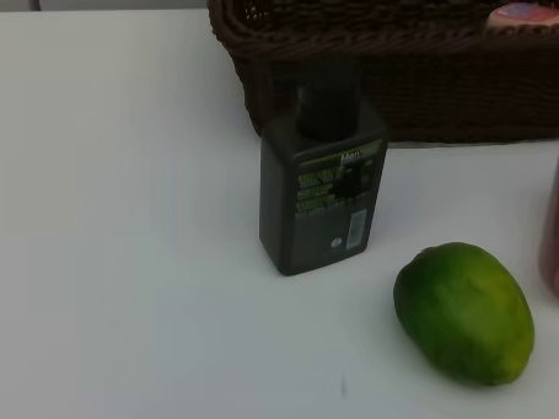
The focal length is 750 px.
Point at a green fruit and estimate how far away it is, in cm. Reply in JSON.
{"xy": [465, 313], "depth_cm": 32.8}
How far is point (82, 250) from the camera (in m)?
0.419
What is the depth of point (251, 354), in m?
0.371
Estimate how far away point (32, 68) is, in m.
0.534
